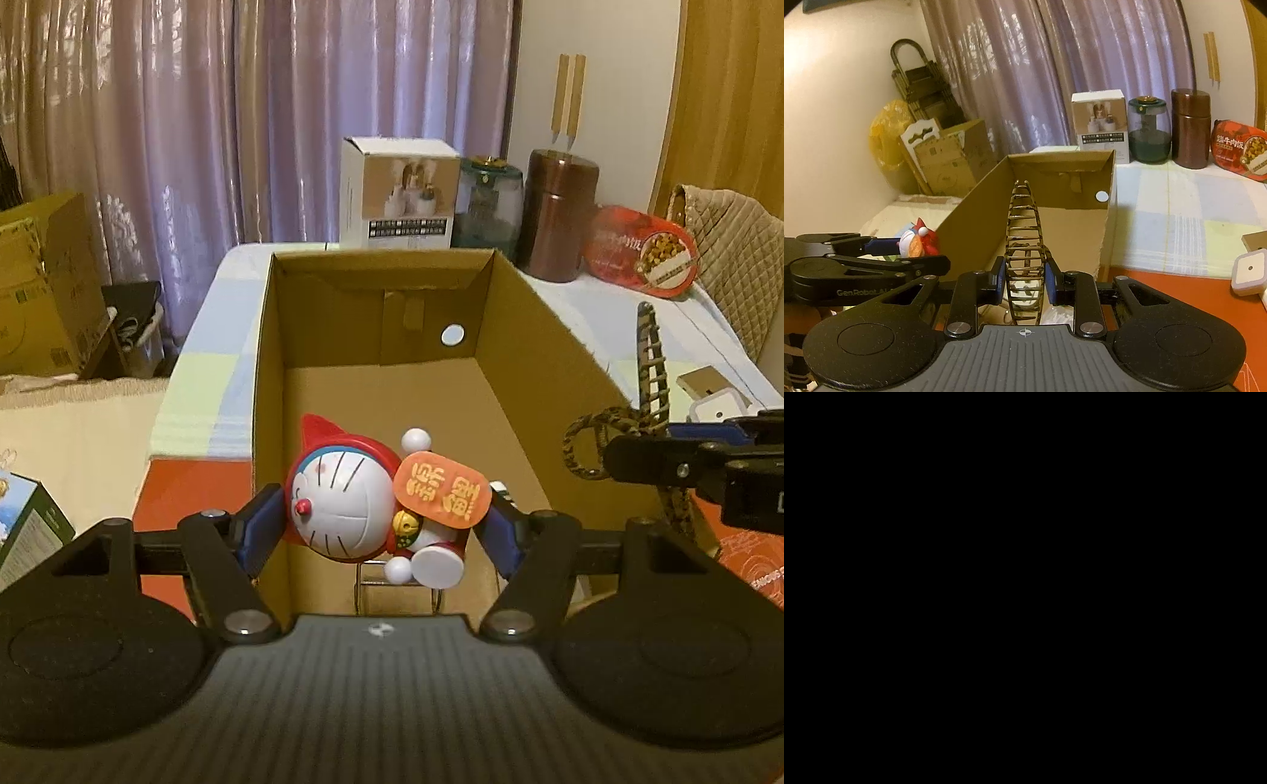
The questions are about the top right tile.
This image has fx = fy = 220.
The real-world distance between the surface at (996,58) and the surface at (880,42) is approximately 0.98 m.
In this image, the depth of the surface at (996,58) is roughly 1.36 m.
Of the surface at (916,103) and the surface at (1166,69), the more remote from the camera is the surface at (916,103).
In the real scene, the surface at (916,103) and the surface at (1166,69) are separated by 1.75 m, point to point.
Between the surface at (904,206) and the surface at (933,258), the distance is 1.38 m.
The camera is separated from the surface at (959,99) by 1.75 m.
